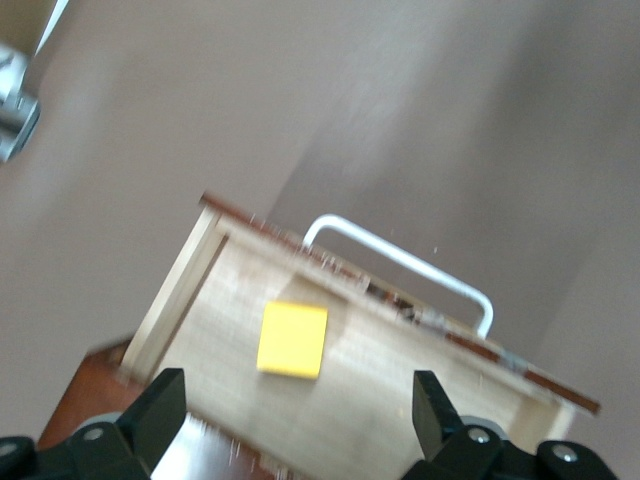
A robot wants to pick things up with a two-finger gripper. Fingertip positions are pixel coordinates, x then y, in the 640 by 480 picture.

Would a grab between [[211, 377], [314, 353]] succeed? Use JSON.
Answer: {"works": false, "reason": "finger_hits_object"}

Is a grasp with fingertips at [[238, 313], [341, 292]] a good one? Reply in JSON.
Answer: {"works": false, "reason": "slips"}

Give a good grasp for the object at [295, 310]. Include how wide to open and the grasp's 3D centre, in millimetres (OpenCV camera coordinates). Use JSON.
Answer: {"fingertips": [[252, 329], [337, 342]], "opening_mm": 71, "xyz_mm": [-23, 75, 317]}

